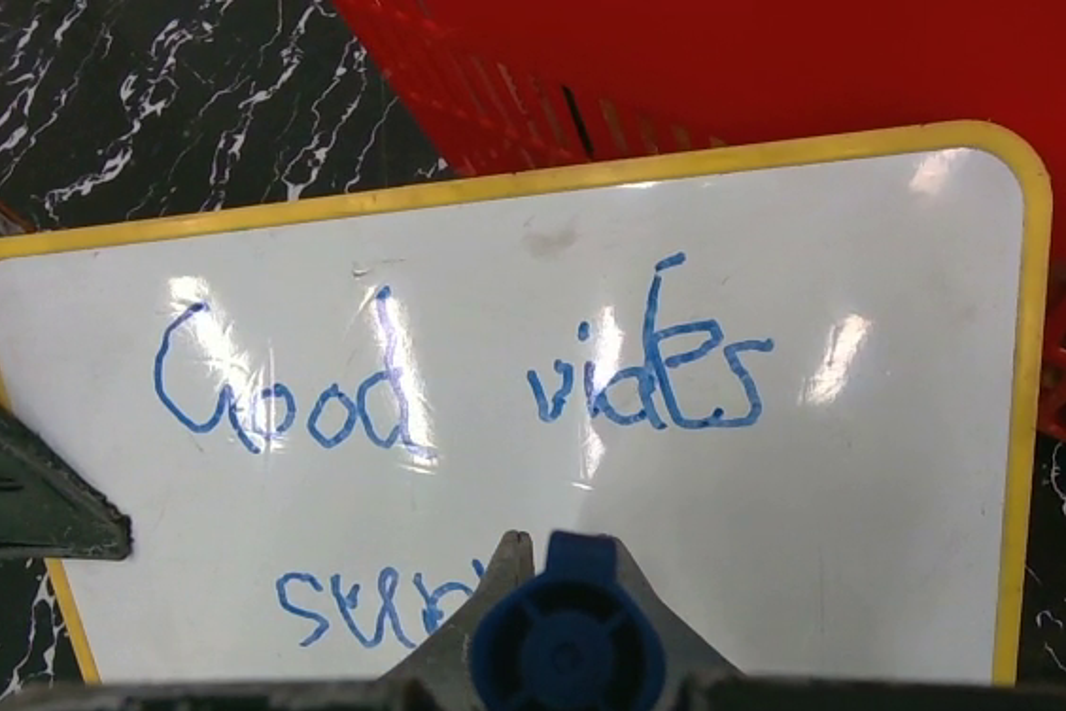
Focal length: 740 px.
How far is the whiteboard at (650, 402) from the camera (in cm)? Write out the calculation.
Physical size ≈ 29.5 cm
Endpoints: (2, 402), (1032, 402)
Apparent size = 1032 - 2 = 1030 px
Depth = focal length * physical size / apparent size = 740 * 29.5 / 1030 = 21.2 cm
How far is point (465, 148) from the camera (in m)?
0.357
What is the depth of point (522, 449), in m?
0.204
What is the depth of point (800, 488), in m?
0.194
